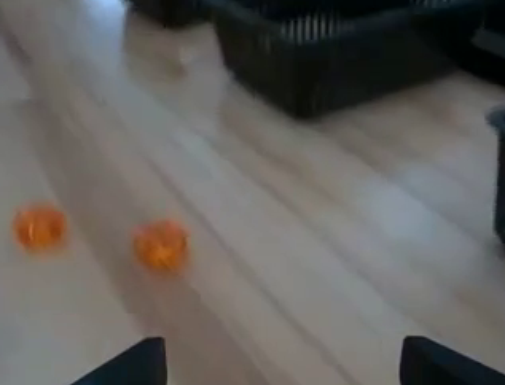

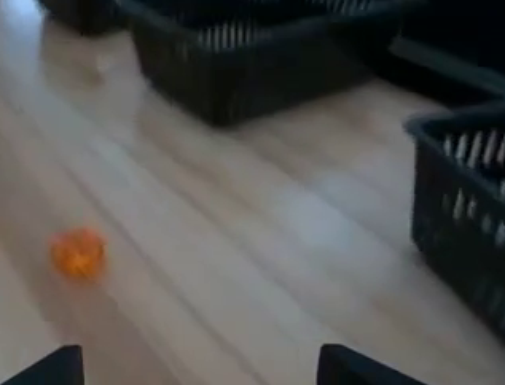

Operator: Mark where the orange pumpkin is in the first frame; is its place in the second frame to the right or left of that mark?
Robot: Left.
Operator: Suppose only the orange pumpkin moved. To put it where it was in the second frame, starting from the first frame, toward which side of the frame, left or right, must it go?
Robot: Left.
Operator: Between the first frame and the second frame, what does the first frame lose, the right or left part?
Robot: Right.
